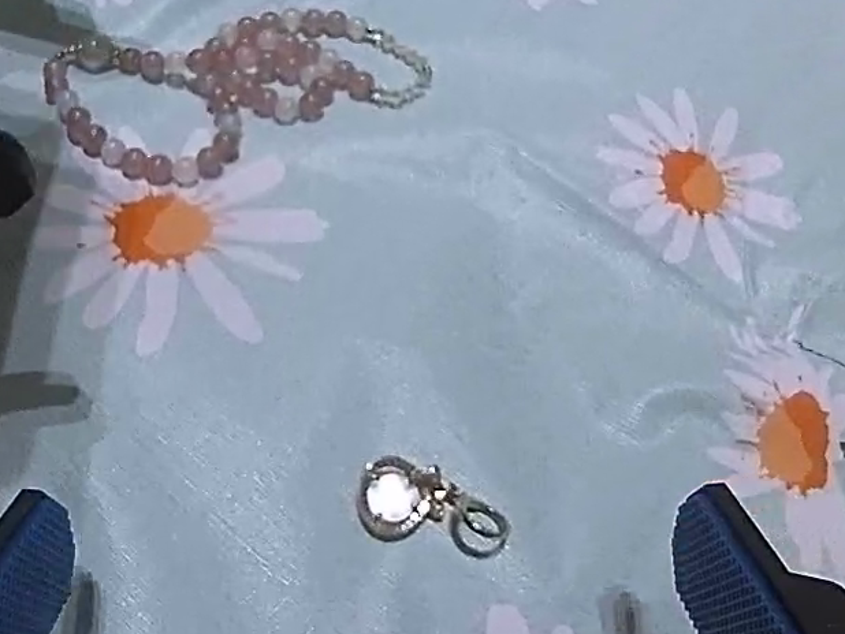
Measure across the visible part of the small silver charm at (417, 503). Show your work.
Real span ≈ 2.8 cm
Opposite edges: (358, 493), (505, 519)
Span in the image = √((505 − 358)² + (519 − 493)²) = 149 px
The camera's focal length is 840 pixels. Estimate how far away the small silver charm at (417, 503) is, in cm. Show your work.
Distance = focal length × real span ÷ span in the image = 840 × 2.8 ÷ 149 = 15.8 cm
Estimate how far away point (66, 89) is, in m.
0.201
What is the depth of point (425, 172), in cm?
19.7
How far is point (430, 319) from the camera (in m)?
0.175
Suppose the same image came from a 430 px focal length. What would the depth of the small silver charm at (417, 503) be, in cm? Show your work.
Distance = focal length × real span ÷ span in the image = 430 × 2.8 ÷ 149 = 8.1 cm
